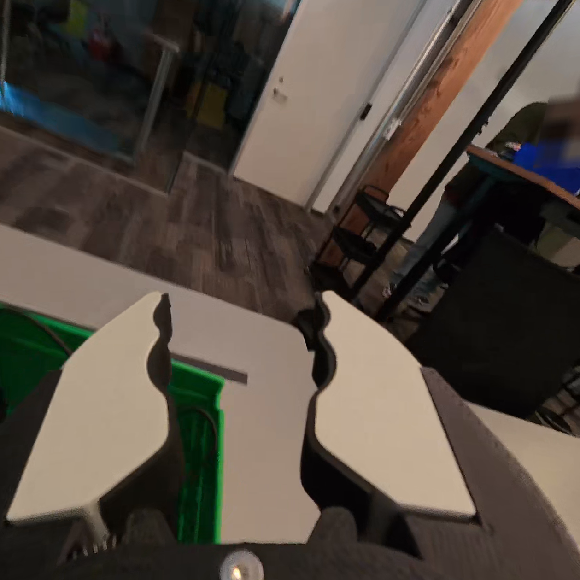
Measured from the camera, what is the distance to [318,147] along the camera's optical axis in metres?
4.032

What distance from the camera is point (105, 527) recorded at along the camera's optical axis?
58 mm

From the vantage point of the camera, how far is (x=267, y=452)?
0.419 metres

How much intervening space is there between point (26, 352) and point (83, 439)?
0.281m

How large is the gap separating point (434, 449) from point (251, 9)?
4280mm

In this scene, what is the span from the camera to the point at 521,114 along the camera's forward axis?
255.2 centimetres

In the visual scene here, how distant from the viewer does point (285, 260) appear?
2.848 meters

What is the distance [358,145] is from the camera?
4054mm

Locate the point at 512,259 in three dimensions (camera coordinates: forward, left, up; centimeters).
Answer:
(110.7, -59.8, 7.7)

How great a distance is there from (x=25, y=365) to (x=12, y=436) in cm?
28.1

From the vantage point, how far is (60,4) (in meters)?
3.256

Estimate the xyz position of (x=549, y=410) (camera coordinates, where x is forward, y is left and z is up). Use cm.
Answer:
(307.9, -197.5, -95.2)

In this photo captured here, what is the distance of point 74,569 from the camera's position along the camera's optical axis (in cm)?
4.5

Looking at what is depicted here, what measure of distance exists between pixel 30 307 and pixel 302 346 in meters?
0.414

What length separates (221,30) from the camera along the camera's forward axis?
3655 millimetres

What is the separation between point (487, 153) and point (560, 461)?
170.2cm

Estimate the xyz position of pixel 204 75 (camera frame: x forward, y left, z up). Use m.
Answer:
(3.675, 0.855, 2.064)
